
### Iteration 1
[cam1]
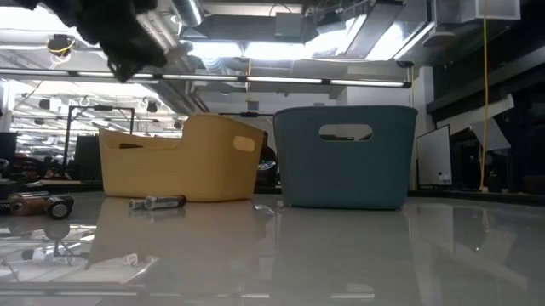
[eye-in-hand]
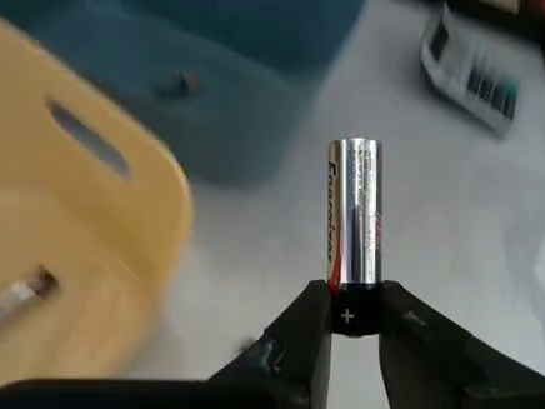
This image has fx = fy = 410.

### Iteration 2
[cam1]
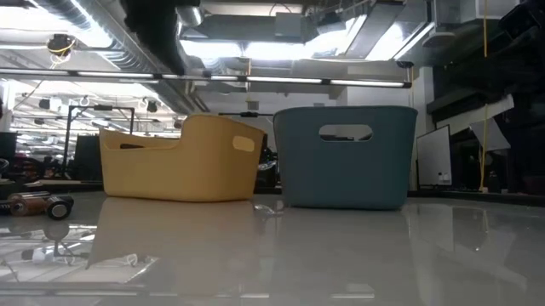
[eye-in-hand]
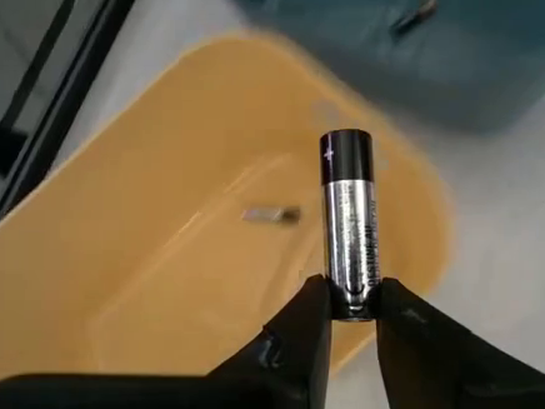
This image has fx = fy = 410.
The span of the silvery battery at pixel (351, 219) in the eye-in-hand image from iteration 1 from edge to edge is 1.4 centimetres.
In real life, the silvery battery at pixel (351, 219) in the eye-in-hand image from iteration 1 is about 5.4 centimetres long.
